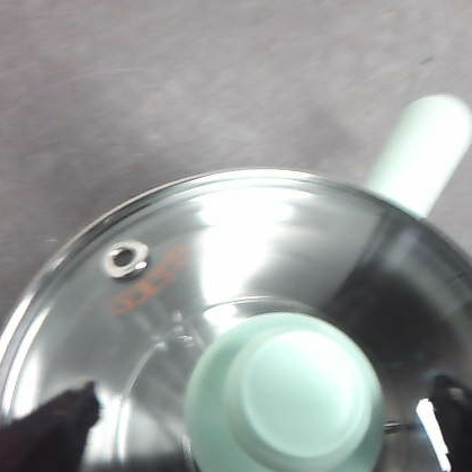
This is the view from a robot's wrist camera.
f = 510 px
<question>How far would the fingers have to move in a straight line to touch the green knob at pixel x=286, y=411? [inches]</question>
<answer>0.7</answer>
